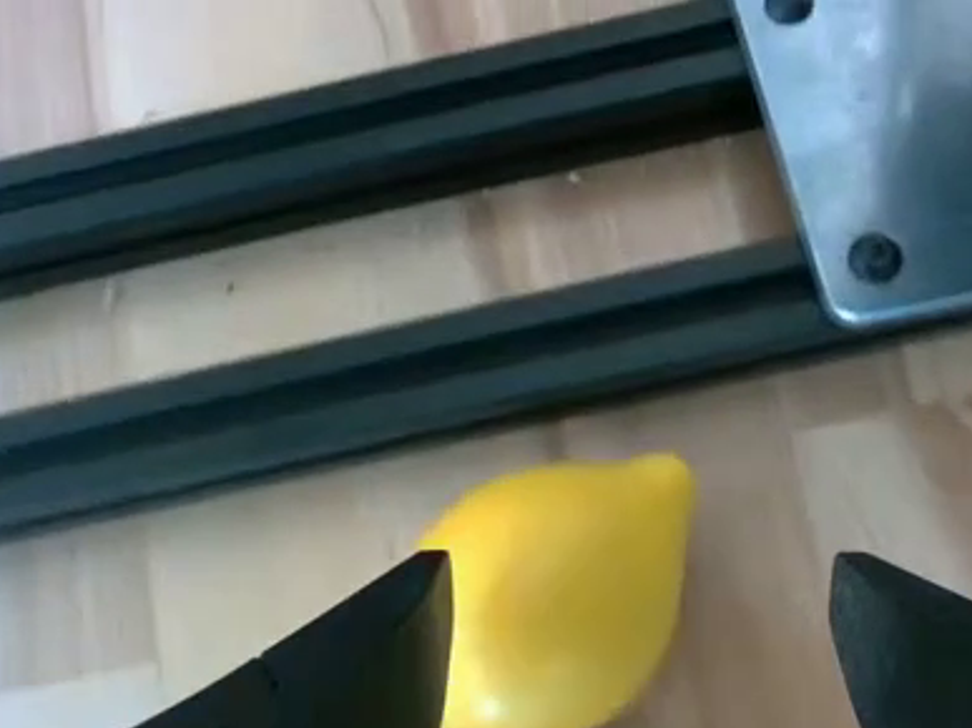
1. What left-right shift would put the TCP in line with the yellow lemon-shaped fruit at pixel x=551, y=601?
0.017 m left
2. Looking at the wrist feed, should the fingers be moved up or down to point at the yellow lemon-shaped fruit at pixel x=551, y=601?
Down
3. What's the depth of the yellow lemon-shaped fruit at pixel x=551, y=601 in this frame?
Approximately 0.132 m
